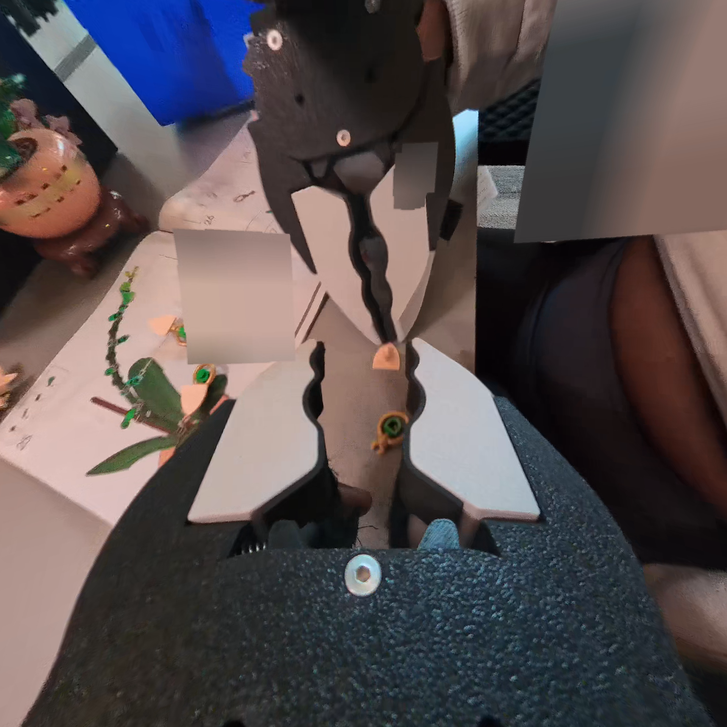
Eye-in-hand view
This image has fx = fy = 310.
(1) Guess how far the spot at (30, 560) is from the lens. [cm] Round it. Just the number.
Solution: 17
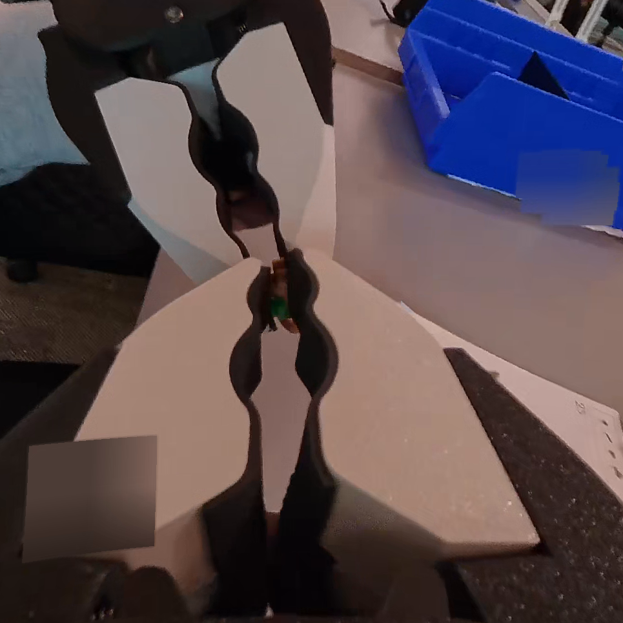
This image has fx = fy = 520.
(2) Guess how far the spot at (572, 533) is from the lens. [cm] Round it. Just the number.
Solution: 7
